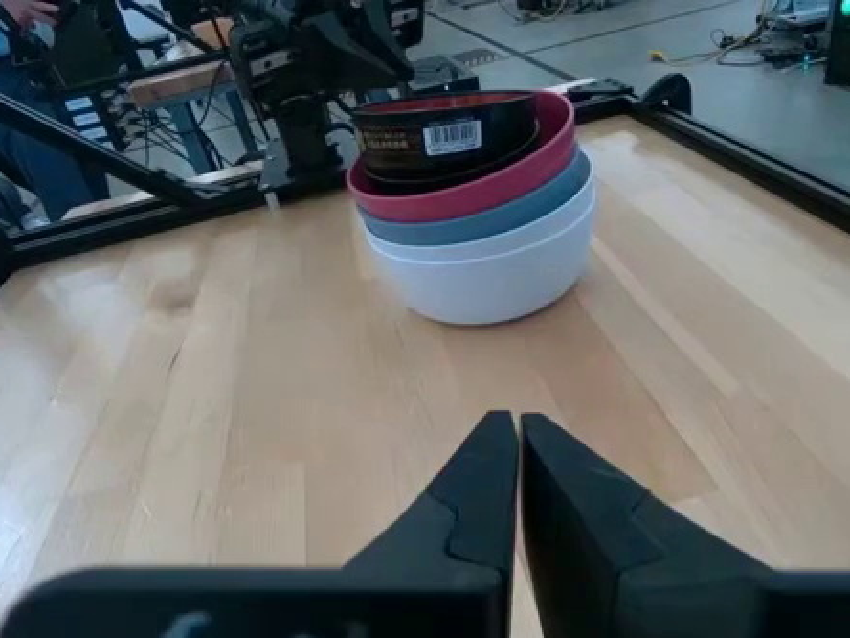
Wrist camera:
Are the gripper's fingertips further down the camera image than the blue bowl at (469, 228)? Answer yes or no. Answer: Yes.
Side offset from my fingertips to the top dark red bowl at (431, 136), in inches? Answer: 1.0in to the left.
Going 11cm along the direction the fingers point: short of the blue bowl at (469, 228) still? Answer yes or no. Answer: Yes.
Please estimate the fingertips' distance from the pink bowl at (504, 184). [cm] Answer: 25.6cm.
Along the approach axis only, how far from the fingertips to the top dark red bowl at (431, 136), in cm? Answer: 25.8cm.
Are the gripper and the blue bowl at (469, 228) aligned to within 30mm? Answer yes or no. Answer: Yes.
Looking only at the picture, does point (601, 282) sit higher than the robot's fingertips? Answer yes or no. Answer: Yes.
